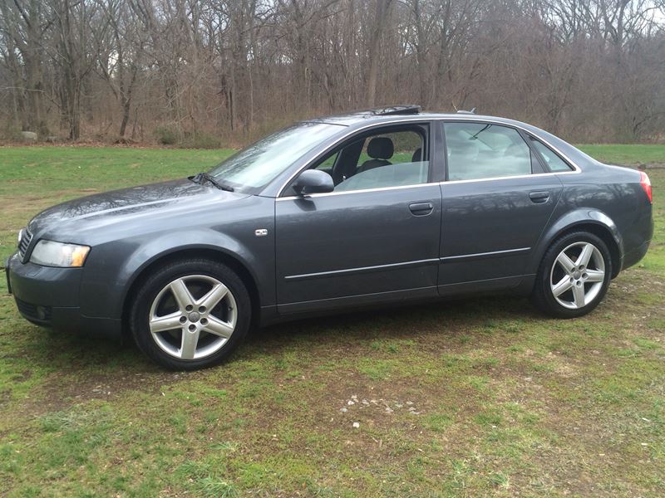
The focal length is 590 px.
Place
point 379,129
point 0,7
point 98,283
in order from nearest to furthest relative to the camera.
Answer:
point 98,283 < point 379,129 < point 0,7

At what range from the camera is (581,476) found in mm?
2668

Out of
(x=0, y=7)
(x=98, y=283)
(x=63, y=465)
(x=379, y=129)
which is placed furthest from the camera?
(x=0, y=7)

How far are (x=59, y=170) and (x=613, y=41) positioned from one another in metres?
31.6

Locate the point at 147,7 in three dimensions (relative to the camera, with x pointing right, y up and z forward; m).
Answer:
(-8.75, 11.46, 28.12)

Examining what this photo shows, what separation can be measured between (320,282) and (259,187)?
29.3 inches

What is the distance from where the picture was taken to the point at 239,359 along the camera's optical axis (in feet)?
12.7

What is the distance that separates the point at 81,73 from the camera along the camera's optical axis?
2914 cm

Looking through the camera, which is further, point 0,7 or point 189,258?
point 0,7

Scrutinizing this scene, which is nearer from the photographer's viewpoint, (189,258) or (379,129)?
(189,258)

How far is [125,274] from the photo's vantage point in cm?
342

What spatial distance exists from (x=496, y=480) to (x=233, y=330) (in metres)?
1.80

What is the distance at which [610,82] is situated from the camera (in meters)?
31.2

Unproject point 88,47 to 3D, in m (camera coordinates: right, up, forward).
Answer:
(-12.19, 10.07, 29.72)

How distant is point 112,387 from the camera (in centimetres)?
343

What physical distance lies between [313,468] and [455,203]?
2196 millimetres

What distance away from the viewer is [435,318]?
15.3 feet

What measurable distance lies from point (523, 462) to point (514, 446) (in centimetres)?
14

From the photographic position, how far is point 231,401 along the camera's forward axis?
3287mm

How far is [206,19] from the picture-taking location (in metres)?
28.2

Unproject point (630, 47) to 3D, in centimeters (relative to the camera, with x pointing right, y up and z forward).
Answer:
(1650, 1116, 3294)

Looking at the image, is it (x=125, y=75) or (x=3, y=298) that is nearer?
(x=3, y=298)

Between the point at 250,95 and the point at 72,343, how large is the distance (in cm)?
2615
